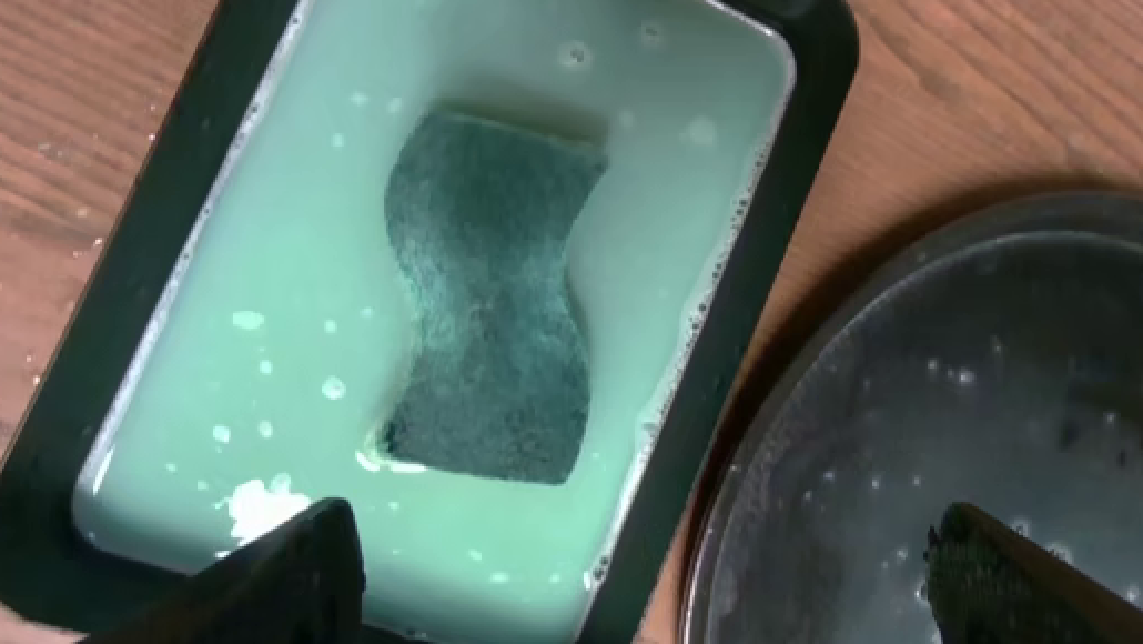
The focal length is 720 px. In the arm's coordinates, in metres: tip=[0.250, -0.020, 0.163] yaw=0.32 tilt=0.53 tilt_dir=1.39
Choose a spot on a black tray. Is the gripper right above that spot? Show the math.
Black tray: at (67, 585)
Going straight down, the gripper lands at: (524, 389)
Gap right in the picture ≈ -0.132 m
Gap up in the picture ≈ -0.056 m
Picture right, in the arm's axes = (cos(yaw), sin(yaw)) = (cos(0.32), sin(0.32)) = (0.949, 0.315)
Picture up, in the arm's axes = (-sin(yaw), cos(yaw)) = (-0.315, 0.949)
Move = gap right × picture right + gap up × picture up = -0.132 × (0.949, 0.315) + (-0.056) × (-0.315, 0.949) = (-0.108, -0.095) m
Target = tip + move = (0.250, -0.020) + (-0.108, -0.095) = (0.142, -0.115) m
Length of the move = √((-0.108)² + (-0.095)²) = 0.144 m
Lined up (within 0.02 m)? 0.144 ≥ 0.02, so no
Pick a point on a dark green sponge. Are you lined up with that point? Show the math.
Dark green sponge: at (491, 183)
Going straight down, the gripper lands at: (524, 389)
Gap right in the picture ≈ -0.011 m
Gap up in the picture ≈ 0.066 m
Picture right, in the arm's axes = (cos(yaw), sin(yaw)) = (cos(0.32), sin(0.32)) = (0.949, 0.315)
Picture up, in the arm's axes = (-sin(yaw), cos(yaw)) = (-0.315, 0.949)
Move = gap right × picture right + gap up × picture up = -0.011 × (0.949, 0.315) + 0.066 × (-0.315, 0.949) = (-0.031, 0.059) m
Target = tip + move = (0.250, -0.020) + (-0.031, 0.059) = (0.219, 0.039) m
Length of the move = √((-0.031)² + 0.059²) = 0.067 m
Lined up (within 0.02 m)? 0.067 ≥ 0.02, so no
